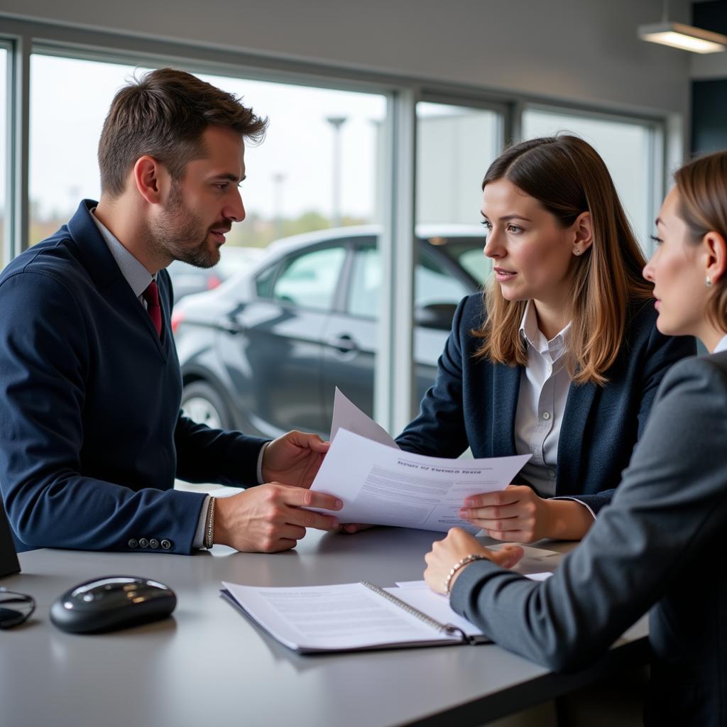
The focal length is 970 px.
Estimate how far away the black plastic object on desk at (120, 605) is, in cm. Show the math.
Edges: (50, 619), (175, 592)
True size ~ 15.5 cm
Apparent size = sqrt((175 - 50)**2 + (619 - 592)**2) = 128 px
Distance from the camera = focal length * true size / apparent size = 970 * 15.5 / 128 = 117.5 cm
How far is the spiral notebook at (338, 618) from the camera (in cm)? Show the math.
Edges: (222, 584), (486, 641)
True size ~ 34.0 cm
Apparent size = sqrt((486 - 222)**2 + (641 - 584)**2) = 270 px
Distance from the camera = focal length * true size / apparent size = 970 * 34.0 / 270 = 122.1 cm
